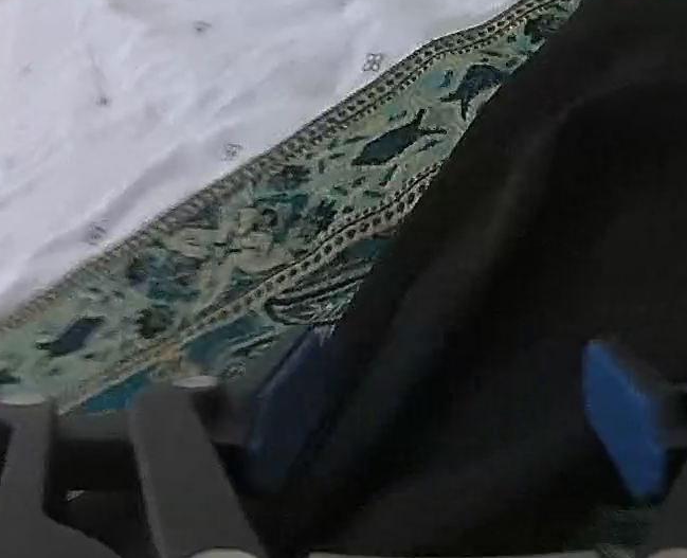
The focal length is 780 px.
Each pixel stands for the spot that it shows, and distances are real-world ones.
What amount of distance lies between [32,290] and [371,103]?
19.8 cm

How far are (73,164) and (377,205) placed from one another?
23.2 cm

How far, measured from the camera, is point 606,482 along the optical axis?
173 millimetres

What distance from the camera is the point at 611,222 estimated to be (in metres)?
0.23

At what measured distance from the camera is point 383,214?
1.008ft

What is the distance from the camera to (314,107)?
1.228ft

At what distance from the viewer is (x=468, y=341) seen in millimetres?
229

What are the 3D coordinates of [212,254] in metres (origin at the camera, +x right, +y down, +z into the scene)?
(-0.057, -0.010, 0.344)

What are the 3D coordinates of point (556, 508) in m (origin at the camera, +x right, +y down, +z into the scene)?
(0.048, 0.055, 0.176)

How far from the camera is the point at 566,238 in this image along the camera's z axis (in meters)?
0.23

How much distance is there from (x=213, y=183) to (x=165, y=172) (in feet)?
0.14

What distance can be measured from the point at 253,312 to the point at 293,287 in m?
0.02

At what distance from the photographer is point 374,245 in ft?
0.98

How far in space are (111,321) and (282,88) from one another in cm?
14.9

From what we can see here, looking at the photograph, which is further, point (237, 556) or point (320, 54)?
point (320, 54)

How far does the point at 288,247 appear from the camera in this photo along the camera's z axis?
12.70 inches

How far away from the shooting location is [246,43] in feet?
1.47

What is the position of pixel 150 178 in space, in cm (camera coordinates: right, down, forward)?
(-10.1, -5.0, 40.4)

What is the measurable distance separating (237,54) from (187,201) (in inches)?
4.64
